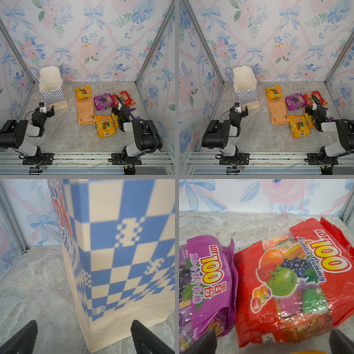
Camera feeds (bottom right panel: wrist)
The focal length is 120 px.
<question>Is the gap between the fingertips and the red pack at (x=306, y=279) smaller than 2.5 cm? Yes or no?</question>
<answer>no</answer>
